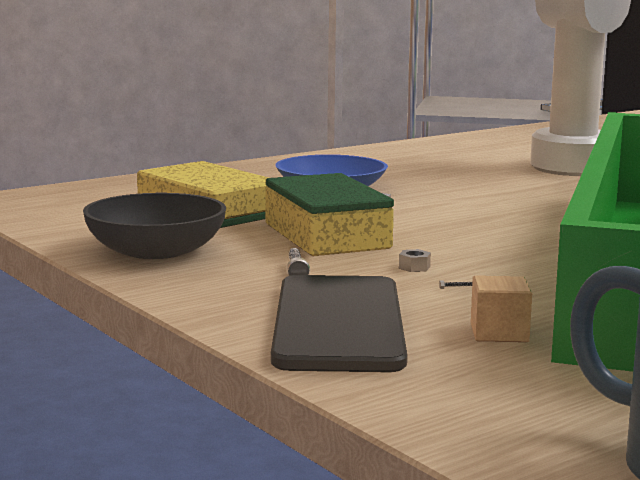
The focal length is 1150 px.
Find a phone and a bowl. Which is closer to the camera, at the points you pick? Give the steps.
Phone: pixel (338, 325), depth ≈ 63.4 cm
Bowl: pixel (154, 213), depth ≈ 84.3 cm
Comparison: 63.4 < 84.3
Closer: phone
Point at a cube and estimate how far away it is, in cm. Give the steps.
Pixel: (501, 309)
Opposite edges: (501, 276), (501, 341)
Size in pixels = 341 - 276 = 65 px
Physical size ≈ 3.8 cm
Distance = focal length * physical size / size in pixels = 1150 * 3.8 / 65 = 67.2 cm
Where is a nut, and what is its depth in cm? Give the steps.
Pixel: (414, 260)
Opposite edges: (399, 260), (430, 260)
Size in pixels = 430 - 399 = 31 px
Physical size ≈ 2.1 cm
Distance = focal length * physical size / size in pixels = 1150 * 2.1 / 31 = 77.9 cm
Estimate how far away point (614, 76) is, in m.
1.93
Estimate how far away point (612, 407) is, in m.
0.55
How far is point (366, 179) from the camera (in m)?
0.97
